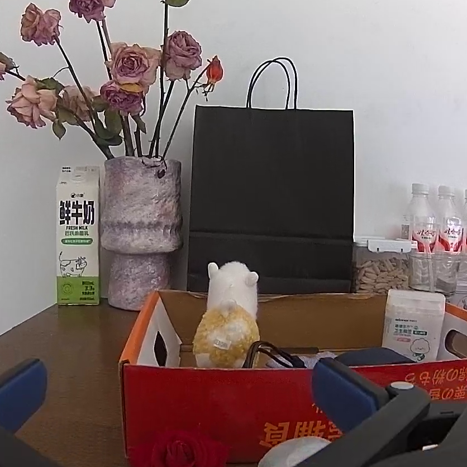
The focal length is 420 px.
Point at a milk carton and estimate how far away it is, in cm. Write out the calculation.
Position in the image: (77, 234)
Edges: (55, 235), (99, 235)
Span in the image = 99 − 55 = 44 px
Real span ≈ 7.3 cm
Depth = focal length × real span ÷ span in the image = 420 × 7.3 ÷ 44 = 69.7 cm
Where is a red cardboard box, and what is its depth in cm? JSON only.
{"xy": [228, 404], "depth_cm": 23.7}
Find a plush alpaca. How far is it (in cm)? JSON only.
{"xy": [228, 326], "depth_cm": 32.5}
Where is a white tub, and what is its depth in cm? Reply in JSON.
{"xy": [414, 326], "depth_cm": 37.1}
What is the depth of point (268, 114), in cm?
60.7
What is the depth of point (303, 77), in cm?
68.2
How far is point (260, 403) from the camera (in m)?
0.24
